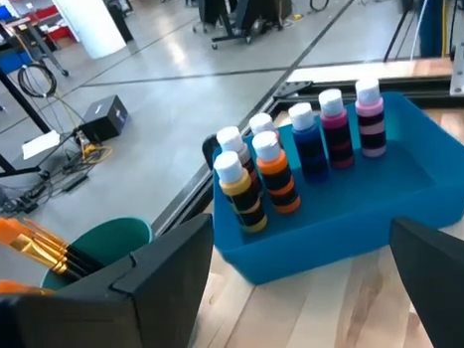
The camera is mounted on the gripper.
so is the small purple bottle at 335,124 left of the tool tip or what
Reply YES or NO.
NO

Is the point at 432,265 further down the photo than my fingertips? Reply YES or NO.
YES

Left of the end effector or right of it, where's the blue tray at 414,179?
right

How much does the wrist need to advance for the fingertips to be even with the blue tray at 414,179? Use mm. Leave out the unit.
258

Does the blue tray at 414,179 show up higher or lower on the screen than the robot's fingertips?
higher

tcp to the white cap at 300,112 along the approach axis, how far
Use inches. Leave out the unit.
10.9

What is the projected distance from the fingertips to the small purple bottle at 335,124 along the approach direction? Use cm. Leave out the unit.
28.8

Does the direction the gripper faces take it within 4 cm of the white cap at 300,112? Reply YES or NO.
YES

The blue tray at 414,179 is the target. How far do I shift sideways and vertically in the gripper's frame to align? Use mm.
right by 156, down by 82

